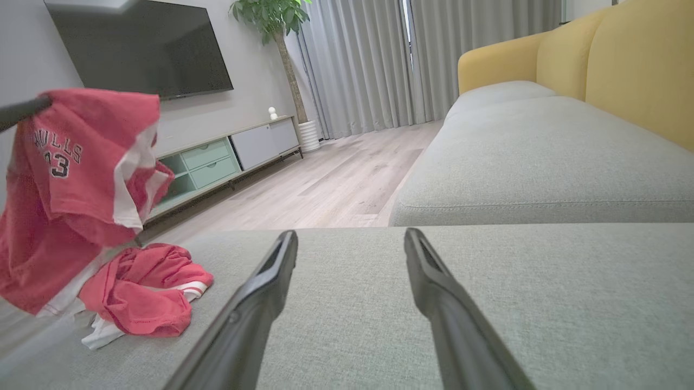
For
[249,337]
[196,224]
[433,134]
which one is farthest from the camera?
[433,134]

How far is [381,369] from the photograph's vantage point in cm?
18.7

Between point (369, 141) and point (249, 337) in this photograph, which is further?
point (369, 141)

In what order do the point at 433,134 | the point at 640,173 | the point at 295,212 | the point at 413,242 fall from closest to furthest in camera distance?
the point at 413,242 < the point at 640,173 < the point at 295,212 < the point at 433,134

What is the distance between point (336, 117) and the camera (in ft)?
12.503

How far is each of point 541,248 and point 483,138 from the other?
1.793ft

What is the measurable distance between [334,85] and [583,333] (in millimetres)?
3928

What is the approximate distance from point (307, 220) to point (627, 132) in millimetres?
1230

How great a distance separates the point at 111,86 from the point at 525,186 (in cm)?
239.8

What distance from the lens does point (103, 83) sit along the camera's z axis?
1.680m

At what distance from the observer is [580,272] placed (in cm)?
22.6

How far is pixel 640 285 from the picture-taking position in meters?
0.198

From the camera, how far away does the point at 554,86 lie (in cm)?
147.4

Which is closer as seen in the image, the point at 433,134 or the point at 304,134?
the point at 433,134

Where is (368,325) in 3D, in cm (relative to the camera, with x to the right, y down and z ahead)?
(1.8, 9.2, 22.4)

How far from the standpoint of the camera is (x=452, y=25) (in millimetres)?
2818

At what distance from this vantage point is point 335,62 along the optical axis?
348.0 cm

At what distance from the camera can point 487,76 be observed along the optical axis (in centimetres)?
222.2

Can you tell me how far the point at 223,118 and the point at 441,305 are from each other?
2.938 m

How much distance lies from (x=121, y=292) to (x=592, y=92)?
1562mm

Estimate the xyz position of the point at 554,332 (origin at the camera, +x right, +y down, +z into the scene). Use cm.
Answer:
(14.4, 8.0, 18.1)

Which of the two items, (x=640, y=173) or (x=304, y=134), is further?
(x=304, y=134)

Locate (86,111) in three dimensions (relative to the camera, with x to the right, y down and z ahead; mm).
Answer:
(-328, -133, 322)
